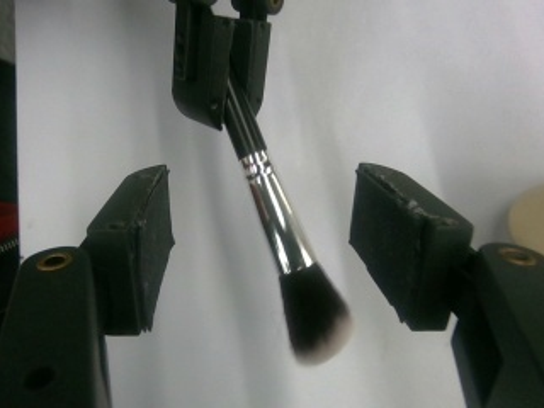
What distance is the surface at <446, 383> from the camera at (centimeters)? About 20.2 cm from the camera.
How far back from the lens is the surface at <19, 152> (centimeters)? 22.5 cm.
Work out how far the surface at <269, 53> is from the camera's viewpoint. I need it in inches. Around 9.6 in.
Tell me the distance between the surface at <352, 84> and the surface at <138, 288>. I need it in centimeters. Approximately 20.7 cm.
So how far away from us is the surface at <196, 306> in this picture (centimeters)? 20.6 cm, roughly.
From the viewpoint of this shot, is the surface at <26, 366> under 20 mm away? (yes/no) No
